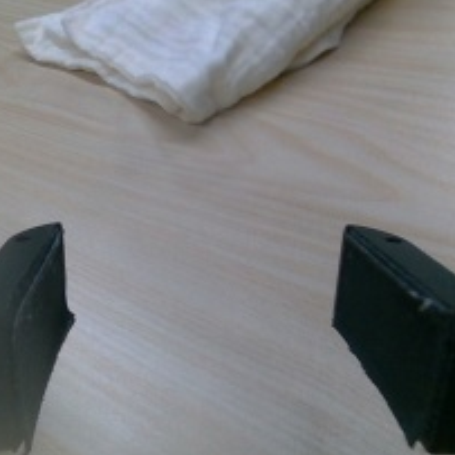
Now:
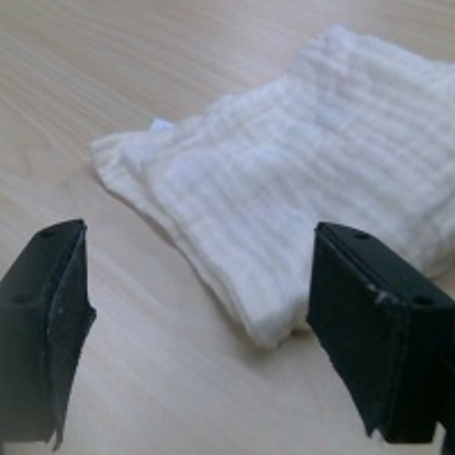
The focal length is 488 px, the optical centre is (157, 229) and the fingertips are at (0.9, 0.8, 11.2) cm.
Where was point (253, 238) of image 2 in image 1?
[170, 51]
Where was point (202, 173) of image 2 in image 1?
[117, 19]
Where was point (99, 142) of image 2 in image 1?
[22, 23]
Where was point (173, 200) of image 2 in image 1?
[95, 44]
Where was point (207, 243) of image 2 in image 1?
[131, 66]
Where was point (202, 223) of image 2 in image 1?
[124, 53]
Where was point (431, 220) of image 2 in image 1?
out of view
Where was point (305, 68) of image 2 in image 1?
out of view
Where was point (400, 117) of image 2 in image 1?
out of view
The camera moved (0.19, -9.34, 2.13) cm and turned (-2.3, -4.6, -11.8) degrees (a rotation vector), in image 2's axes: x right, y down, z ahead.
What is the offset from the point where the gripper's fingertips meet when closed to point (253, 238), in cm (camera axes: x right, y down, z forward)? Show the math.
In image 1: (170, 51)
Lens distortion: small
With the camera's turn undone = (170, 51) rotated by (2.3, 4.6, 11.8) degrees = (249, 38)
Shift in y = 38 - 238 = -200 px
Pixels from centre = 38 - 229 = -191 px
Depth = (focal length · move down - pixels from centre · move ahead) / shift = (488 · (-9.34) - (-191) · 2.13) / (-200) = (-4557.92 - (-406.83)) / (-200) = -4151.09 / (-200) = 20.8 cm
Right of the camera = (x - centre x) · depth / focal length = (253 - 157) · 20.8 / 488 = 4.1 cm
Down from the camera = (y - centre y) · depth / focal length = (238 - 229) · 20.8 / 488 = 0.4 cm
From the fingertips = (right, down, depth) - fingertips = (4.1, 0.4, 20.8) - (0.9, 0.8, 11.2) = (3.2, -0.4, 9.6) cm
Between the fingers? no
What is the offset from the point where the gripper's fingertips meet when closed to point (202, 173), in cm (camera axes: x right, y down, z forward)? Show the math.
In image 1: (117, 19)
Lens distortion: small
With the camera's turn undone = (117, 19) rotated by (2.3, 4.6, 11.8) degrees = (202, -4)
Shift in y = -4 - 173 = -177 px
Pixels from centre = -4 - 229 = -233 px
Depth = (focal length · move down - pixels from centre · move ahead) / shift = (488 · (-9.34) - (-233) · 2.13) / (-177) = (-4557.92 - (-496.29)) / (-177) = -4061.63 / (-177) = 22.9 cm
Right of the camera = (x - centre x) · depth / focal length = (202 - 157) · 22.9 / 488 = 2.1 cm
Down from the camera = (y - centre y) · depth / focal length = (173 - 229) · 22.9 / 488 = -2.6 cm
From the fingertips = (right, down, depth) - fingertips = (2.1, -2.6, 22.9) - (0.9, 0.8, 11.2) = (1.2, -3.4, 11.7) cm
Between the fingers? no
